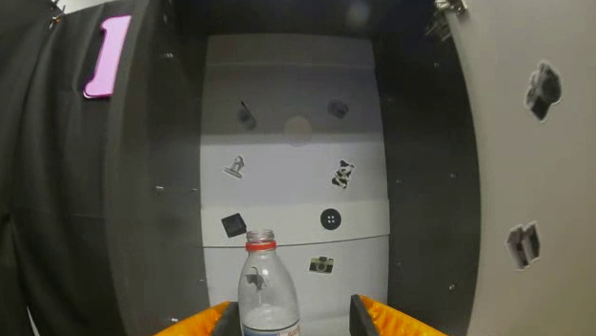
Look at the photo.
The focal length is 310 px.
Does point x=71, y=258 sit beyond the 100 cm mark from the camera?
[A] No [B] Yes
[A] No
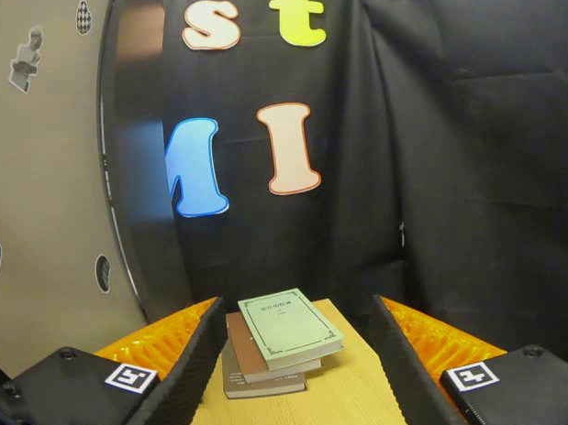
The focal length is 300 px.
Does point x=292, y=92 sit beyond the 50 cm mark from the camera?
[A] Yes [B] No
[A] Yes
